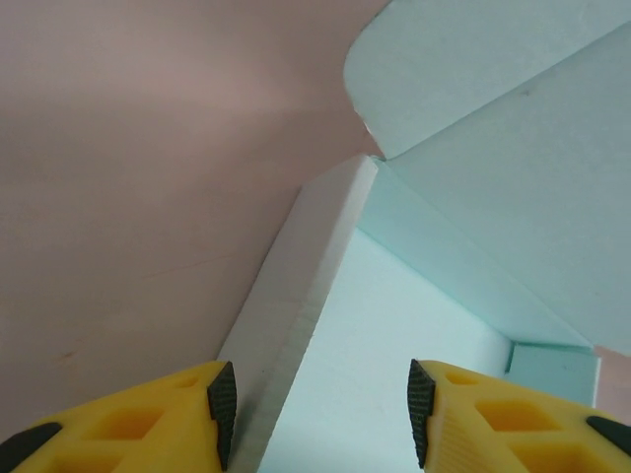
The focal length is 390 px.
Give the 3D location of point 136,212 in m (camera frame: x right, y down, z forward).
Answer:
(-0.054, -0.007, 0.117)

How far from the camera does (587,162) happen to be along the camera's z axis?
8.6cm

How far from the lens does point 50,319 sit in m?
0.103

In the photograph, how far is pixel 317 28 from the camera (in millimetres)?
161

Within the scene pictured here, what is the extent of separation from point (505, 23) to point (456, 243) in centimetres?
8.2

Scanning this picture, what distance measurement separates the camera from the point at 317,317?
0.096 m

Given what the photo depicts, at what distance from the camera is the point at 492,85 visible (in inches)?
3.13

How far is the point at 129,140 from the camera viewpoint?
118 millimetres

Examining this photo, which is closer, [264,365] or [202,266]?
[264,365]

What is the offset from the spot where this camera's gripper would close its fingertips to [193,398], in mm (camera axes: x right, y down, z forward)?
(-24, -5, -22)

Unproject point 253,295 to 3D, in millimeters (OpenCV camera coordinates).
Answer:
(-21, 20, 128)

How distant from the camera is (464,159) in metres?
0.100

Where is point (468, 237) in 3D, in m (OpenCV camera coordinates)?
(0.052, 0.001, 0.131)

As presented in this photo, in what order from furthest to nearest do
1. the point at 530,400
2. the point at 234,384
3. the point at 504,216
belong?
1. the point at 504,216
2. the point at 234,384
3. the point at 530,400

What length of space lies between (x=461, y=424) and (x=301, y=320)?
0.141 feet

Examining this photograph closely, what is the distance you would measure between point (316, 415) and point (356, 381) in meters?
0.021

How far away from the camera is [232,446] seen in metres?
0.086

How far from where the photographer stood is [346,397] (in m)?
0.149

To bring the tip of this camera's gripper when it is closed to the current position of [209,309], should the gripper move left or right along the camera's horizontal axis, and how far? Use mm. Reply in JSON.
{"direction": "left", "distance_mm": 36}

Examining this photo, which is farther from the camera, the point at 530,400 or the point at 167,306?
the point at 167,306

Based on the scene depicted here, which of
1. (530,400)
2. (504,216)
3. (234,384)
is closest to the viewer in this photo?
(530,400)

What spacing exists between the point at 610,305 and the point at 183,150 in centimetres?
15.5

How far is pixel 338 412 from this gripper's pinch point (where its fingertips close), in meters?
0.062

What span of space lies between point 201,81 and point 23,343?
0.311 ft

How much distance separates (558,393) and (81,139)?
217 mm

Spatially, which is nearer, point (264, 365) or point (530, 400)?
point (530, 400)

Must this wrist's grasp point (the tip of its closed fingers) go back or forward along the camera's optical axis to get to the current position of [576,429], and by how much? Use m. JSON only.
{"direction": "back", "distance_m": 0.034}
